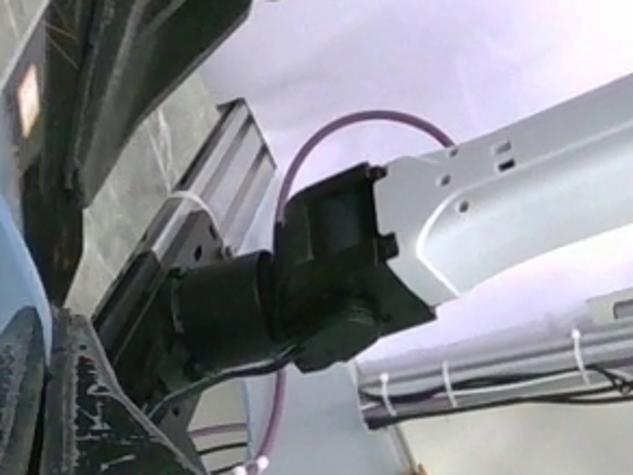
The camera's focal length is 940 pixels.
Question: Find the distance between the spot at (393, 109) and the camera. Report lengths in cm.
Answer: around 78.5 cm

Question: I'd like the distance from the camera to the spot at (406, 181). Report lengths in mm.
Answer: around 489 mm

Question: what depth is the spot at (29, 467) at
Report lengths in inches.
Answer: around 3.3 in

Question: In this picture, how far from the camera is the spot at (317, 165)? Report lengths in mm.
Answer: around 825 mm

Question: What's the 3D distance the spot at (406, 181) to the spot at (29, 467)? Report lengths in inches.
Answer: around 16.3 in

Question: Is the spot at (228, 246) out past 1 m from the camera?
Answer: no

